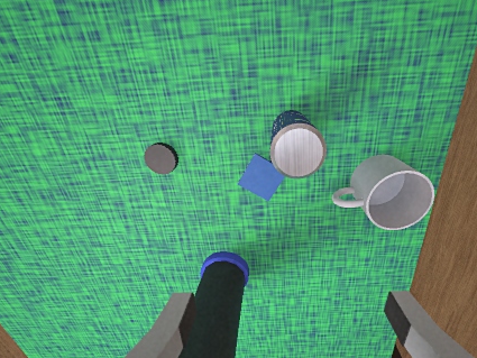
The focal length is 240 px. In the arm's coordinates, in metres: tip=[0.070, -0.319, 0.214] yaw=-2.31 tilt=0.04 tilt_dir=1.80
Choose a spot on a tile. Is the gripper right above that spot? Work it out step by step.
Tile: pixel (260, 177)
Going straight down, the gripper lands at: (280, 155)
Offset right in the image ≈ -0.030 m
Offset up in the image ≈ -0.034 m
Image right, in the arm's axes = (cos(yaw), sin(yaw)) = (cos(-2.31), sin(-2.31)) = (-0.674, -0.739)
Image up, in the arm's axes = (-sin(yaw), cos(yaw)) = (0.739, -0.674)
Move = offset right · image right + offset up · image up = -0.030 · (-0.674, -0.739) + (-0.034) · (0.739, -0.674) = (-0.005, 0.045) m
Target = tip + move = (0.070, -0.319) + (-0.005, 0.045) = (0.065, -0.274) m
Length of the move = √((-0.005)² + 0.045²) = 0.045 m
Lined up (within 0.02 m)? 0.045 ≥ 0.02, so no
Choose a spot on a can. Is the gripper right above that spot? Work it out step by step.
Can: pixel (296, 145)
Going straight down, the gripper lands at: (280, 155)
Offset right in the image ≈ 0.011 m
Offset up in the image ≈ 0.045 m
Image right, in the arm's axes = (cos(yaw), sin(yaw)) = (cos(-2.31), sin(-2.31)) = (-0.674, -0.739)
Image up, in the arm's axes = (-sin(yaw), cos(yaw)) = (0.739, -0.674)
Move = offset right · image right + offset up · image up = 0.011 · (-0.674, -0.739) + 0.045 · (0.739, -0.674) = (0.026, -0.038) m
Target = tip + move = (0.070, -0.319) + (0.026, -0.038) = (0.096, -0.357) m
Length of the move = √(0.026² + (-0.038)²) = 0.046 m
Lined up (within 0.02 m)? 0.046 ≥ 0.02, so no
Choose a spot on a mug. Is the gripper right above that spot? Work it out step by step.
Mug: pixel (391, 195)
Going straight down, the gripper lands at: (280, 155)
Offset right in the image ≈ 0.178 m
Offset up in the image ≈ -0.063 m
Image right, in the arm's axes = (cos(yaw), sin(yaw)) = (cos(-2.31), sin(-2.31)) = (-0.674, -0.739)
Image up, in the arm's axes = (-sin(yaw), cos(yaw)) = (0.739, -0.674)
Move = offset right · image right + offset up · image up = 0.178 · (-0.674, -0.739) + (-0.063) · (0.739, -0.674) = (-0.167, -0.089) m
Target = tip + move = (0.070, -0.319) + (-0.167, -0.089) = (-0.097, -0.408) m
Length of the move = √((-0.167)² + (-0.089)²) = 0.189 m
Lined up (within 0.02 m)? 0.189 ≥ 0.02, so no
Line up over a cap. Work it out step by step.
Cap: pixel (161, 158)
Going straight down, the gripper lands at: (280, 155)
Offset right in the image ≈ -0.175 m
Offset up in the image ≈ -0.003 m
Image right, in the arm's axes = (cos(yaw), sin(yaw)) = (cos(-2.31), sin(-2.31)) = (-0.674, -0.739)
Image up, in the arm's axes = (-sin(yaw), cos(yaw)) = (0.739, -0.674)
Move = offset right · image right + offset up · image up = -0.175 · (-0.674, -0.739) + (-0.003) · (0.739, -0.674) = (0.116, 0.131) m
Target = tip + move = (0.070, -0.319) + (0.116, 0.131) = (0.186, -0.188) m
Length of the move = √(0.116² + 0.131²) = 0.175 m
Already lined up (within 0.02 m)? 0.175 ≥ 0.02, so no
